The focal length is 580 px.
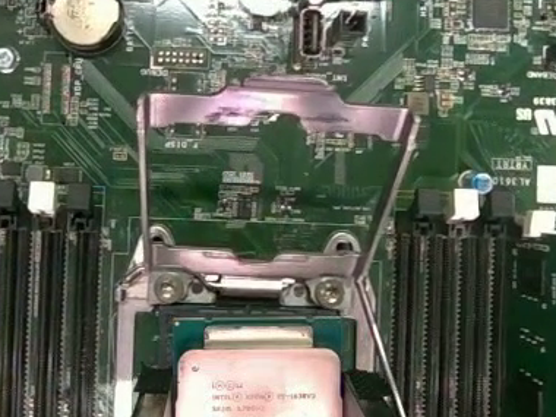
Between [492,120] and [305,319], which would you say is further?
[492,120]

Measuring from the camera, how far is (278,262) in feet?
0.570

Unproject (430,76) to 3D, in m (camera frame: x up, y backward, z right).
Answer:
(0.040, -0.179, 0.046)

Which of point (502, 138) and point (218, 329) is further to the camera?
point (502, 138)

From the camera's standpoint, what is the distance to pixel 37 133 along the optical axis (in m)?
0.165

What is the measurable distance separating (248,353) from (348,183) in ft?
0.194

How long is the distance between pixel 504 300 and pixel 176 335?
97 mm

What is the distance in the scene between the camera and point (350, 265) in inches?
6.99

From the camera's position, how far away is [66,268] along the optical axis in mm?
165

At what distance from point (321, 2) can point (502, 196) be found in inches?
2.92

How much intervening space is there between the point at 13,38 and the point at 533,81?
0.159 m

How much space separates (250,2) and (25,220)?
93 millimetres

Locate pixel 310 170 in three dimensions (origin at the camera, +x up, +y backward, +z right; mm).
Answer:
(12, -176, 10)

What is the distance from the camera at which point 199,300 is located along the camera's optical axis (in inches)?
6.49

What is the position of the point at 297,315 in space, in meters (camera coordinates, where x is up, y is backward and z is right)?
(-0.029, -0.160, 0.005)

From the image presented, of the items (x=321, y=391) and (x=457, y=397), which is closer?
(x=321, y=391)

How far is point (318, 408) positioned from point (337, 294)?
34 millimetres

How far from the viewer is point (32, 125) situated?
0.541ft

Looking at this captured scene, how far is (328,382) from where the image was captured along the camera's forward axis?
0.508ft

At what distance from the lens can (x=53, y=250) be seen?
164mm

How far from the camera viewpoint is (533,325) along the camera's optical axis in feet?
0.548
